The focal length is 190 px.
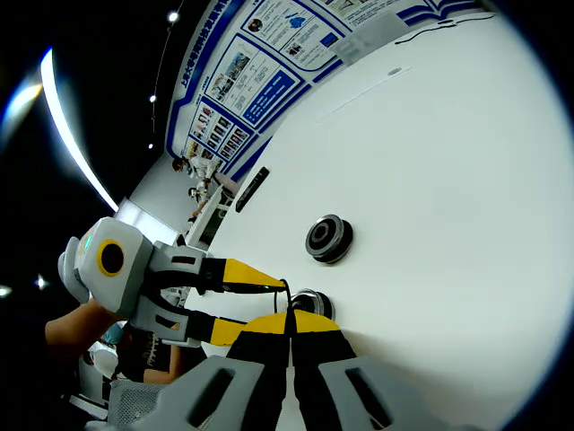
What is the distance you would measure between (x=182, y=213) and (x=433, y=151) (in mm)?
4406

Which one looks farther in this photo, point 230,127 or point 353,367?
point 230,127

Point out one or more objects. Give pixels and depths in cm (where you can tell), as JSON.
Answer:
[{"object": "wheel", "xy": [317, 303], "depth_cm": 12.7}, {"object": "thin black rubber ring", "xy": [286, 291]}]

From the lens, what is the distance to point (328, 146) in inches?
12.35

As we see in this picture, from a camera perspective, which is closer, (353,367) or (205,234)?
(353,367)

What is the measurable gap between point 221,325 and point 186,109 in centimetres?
355.5

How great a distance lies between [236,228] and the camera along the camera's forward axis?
48.7 centimetres

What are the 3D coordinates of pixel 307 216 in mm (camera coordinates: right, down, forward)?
(21, -7, 241)

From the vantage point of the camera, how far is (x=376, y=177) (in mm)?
178

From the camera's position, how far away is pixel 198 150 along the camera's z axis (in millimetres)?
3344

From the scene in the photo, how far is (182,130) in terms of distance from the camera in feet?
9.620

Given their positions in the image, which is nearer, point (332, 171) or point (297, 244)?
point (297, 244)

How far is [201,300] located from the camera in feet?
1.351

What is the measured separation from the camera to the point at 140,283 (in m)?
0.122

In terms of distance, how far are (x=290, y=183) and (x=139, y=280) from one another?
11.63 inches

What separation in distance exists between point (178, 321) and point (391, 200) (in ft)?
0.652

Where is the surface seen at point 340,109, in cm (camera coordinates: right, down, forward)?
(11.9, -27.0, 38.9)

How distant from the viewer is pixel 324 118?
43.9cm
